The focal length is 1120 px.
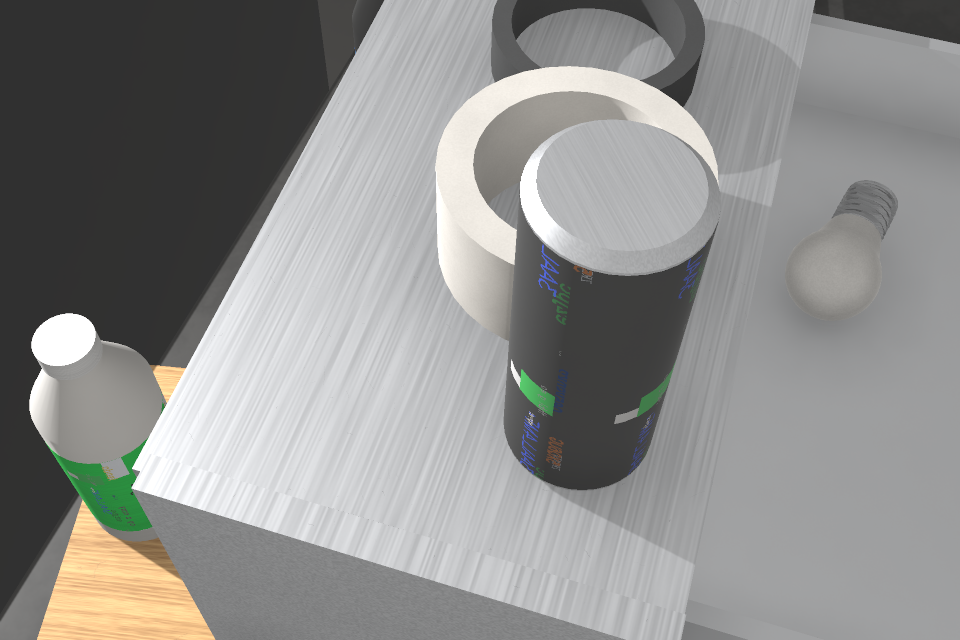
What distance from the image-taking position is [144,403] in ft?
1.876

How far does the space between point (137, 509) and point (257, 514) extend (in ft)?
0.893

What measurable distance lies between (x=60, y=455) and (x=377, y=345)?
0.796 ft

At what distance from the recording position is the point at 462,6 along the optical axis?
52.8 cm

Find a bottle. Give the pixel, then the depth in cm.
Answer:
(96, 417), 55.5 cm

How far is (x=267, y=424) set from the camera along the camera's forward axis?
402 millimetres

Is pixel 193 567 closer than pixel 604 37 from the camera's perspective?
Yes

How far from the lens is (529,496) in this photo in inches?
15.26

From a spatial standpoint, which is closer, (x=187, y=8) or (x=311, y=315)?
(x=311, y=315)

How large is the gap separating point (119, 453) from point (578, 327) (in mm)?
350

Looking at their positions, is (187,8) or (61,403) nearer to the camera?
(61,403)

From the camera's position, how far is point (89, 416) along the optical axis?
55.3 cm

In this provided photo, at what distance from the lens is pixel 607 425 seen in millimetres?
346

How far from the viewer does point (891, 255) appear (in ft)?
1.812

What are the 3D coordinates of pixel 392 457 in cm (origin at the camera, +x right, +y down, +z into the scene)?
(-3.1, 4.9, 39.5)

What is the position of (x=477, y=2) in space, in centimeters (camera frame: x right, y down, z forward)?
(-0.1, -15.0, 53.0)

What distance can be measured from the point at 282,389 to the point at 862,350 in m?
0.274

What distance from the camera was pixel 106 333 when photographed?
4.192ft
